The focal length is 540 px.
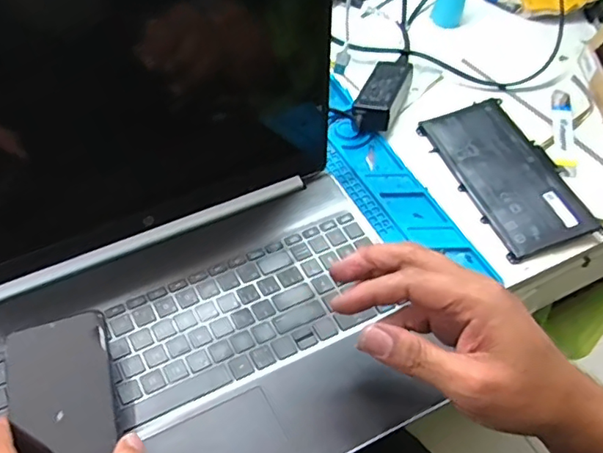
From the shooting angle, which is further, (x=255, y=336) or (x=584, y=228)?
(x=584, y=228)

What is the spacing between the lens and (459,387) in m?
0.30

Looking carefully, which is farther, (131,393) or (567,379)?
(131,393)

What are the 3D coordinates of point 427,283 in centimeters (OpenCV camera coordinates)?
(7.3, 3.6, 32.5)

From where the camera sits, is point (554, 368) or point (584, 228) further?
point (584, 228)

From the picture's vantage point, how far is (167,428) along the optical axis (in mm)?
371

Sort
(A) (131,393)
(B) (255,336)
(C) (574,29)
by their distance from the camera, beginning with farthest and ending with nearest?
1. (C) (574,29)
2. (B) (255,336)
3. (A) (131,393)

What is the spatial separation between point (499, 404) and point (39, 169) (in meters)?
0.69

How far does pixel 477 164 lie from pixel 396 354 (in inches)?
12.25

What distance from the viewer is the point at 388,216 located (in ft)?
1.72

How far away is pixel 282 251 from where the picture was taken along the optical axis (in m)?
0.48

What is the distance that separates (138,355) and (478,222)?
341 millimetres

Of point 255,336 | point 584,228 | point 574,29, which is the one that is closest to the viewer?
point 255,336

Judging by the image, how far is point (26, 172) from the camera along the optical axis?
0.57 meters

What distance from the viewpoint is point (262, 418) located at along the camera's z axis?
1.253 ft

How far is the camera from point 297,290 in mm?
453

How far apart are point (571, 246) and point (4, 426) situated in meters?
0.49

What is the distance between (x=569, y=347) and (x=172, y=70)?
787mm

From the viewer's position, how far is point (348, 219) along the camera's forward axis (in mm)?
506

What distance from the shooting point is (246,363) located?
16.03 inches

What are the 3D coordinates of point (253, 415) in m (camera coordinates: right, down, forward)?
(-0.036, 0.140, 0.383)

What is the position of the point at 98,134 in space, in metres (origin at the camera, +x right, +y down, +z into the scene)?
(-0.286, -0.124, 0.762)

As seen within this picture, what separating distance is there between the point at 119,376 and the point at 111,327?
44 millimetres
